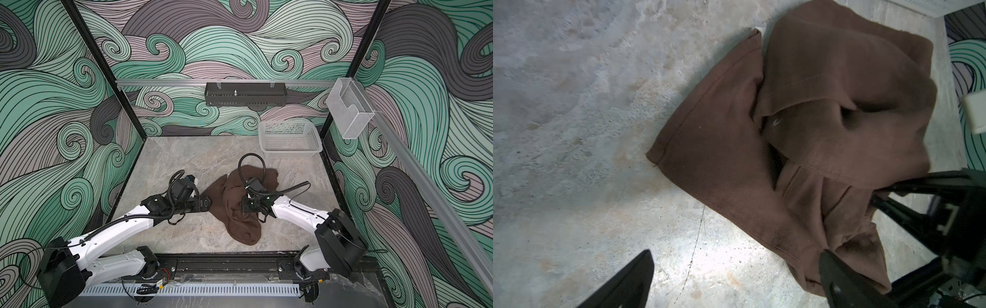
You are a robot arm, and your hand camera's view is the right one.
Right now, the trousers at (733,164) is 12 centimetres from the gripper tips.
